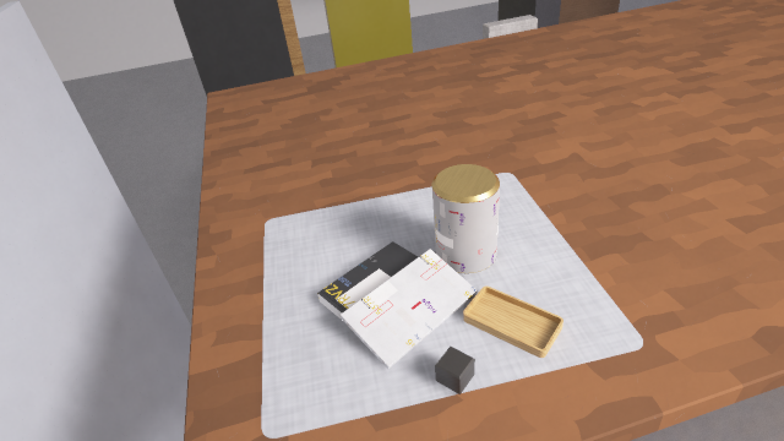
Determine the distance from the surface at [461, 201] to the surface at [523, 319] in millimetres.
139
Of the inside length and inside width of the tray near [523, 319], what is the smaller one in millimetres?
46
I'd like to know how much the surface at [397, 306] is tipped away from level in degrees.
17
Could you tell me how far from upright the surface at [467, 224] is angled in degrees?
0
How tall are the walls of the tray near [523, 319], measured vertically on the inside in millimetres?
9
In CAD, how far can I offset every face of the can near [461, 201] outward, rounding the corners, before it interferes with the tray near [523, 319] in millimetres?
30
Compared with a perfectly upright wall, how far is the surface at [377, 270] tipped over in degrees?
90
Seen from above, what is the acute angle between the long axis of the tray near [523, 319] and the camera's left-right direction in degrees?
37
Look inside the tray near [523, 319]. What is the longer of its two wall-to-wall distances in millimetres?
87
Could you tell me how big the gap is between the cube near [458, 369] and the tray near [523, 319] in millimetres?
51
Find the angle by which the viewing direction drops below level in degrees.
37
